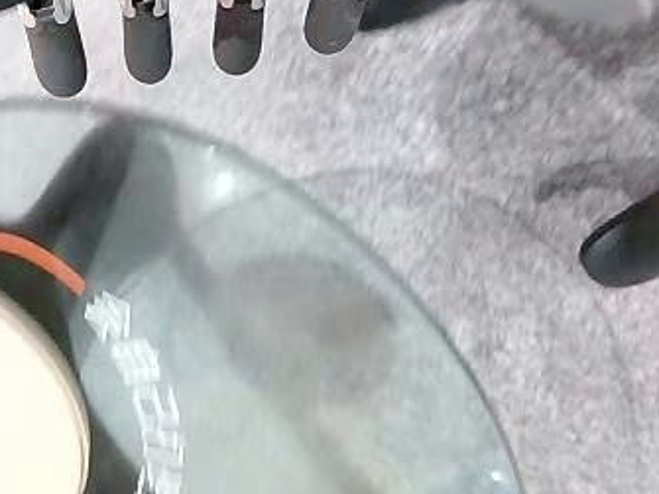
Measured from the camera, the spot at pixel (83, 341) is 327 millimetres away.
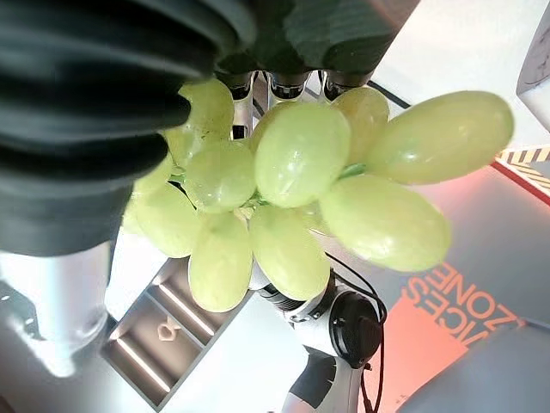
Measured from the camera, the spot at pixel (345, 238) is 77 millimetres away.
